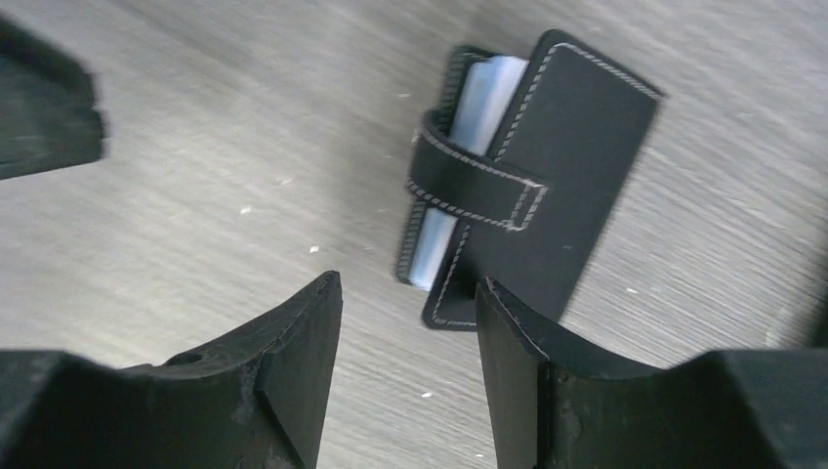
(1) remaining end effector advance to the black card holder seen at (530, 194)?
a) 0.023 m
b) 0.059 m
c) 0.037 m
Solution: a
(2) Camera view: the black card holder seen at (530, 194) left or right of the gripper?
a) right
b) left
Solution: a
